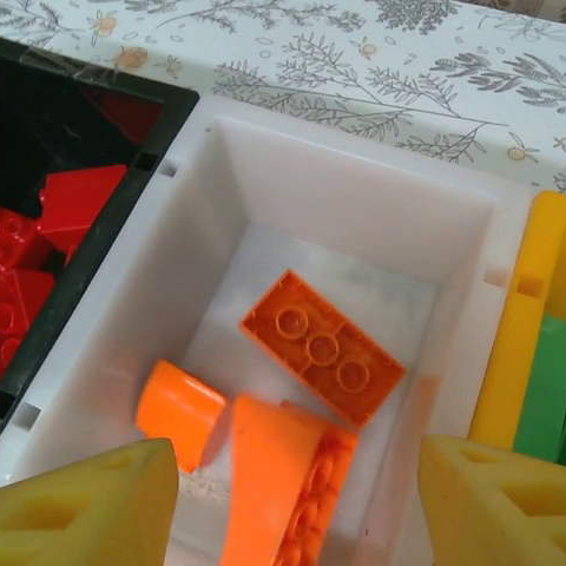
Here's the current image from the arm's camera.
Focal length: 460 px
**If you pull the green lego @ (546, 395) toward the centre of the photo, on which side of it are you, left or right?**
left

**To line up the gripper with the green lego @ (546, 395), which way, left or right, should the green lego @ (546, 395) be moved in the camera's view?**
left

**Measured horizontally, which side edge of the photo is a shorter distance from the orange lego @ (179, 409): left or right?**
left

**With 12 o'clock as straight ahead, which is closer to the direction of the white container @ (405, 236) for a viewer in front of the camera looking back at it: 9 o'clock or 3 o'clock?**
9 o'clock

